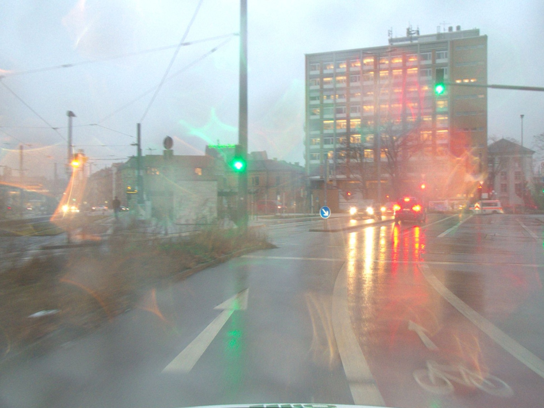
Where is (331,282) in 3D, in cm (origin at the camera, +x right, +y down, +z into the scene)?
(302, 380, 2807)

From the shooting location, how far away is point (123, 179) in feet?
78.5

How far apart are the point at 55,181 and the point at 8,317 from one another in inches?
605

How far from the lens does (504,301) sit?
895 cm

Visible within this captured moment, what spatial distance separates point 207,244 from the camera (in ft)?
47.8

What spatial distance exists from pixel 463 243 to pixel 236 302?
200 feet

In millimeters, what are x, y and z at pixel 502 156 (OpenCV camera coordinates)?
(23354, -4570, 55888)

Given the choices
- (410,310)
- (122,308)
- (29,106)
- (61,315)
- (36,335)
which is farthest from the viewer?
(29,106)

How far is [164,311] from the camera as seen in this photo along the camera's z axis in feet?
25.0

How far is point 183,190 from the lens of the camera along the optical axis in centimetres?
3620

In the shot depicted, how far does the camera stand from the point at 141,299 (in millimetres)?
8264

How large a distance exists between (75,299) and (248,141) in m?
12.0

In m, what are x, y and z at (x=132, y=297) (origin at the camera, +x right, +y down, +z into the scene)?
(-2.10, 1.34, 8.25)

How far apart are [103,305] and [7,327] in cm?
186

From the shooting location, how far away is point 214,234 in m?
15.6

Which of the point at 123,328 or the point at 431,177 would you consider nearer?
the point at 123,328

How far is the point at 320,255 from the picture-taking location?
93.0 feet

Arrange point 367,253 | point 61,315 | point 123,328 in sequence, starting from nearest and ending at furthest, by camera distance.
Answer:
point 61,315, point 123,328, point 367,253

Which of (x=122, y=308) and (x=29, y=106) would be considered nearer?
(x=122, y=308)

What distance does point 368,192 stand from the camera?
92.2 ft

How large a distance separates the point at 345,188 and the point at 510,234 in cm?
3429

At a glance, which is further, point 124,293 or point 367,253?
point 367,253

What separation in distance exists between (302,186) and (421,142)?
41.7 meters
